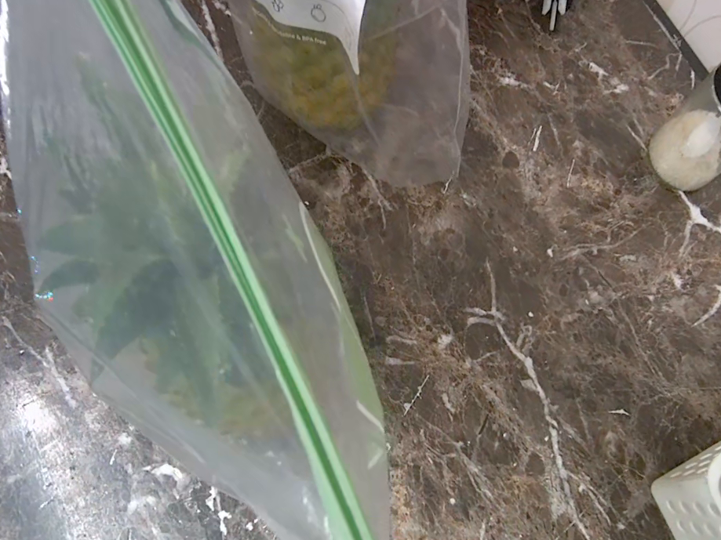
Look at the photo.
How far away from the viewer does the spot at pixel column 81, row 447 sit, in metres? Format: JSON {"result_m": 0.37}
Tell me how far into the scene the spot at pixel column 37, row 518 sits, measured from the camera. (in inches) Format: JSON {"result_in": 14}
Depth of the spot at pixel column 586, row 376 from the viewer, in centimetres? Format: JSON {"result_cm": 41}
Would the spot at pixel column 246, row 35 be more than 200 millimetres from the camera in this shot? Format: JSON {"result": true}
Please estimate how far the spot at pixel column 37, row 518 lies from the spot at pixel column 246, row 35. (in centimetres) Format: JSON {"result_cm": 34}
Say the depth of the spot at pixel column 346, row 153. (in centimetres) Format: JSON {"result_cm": 46}
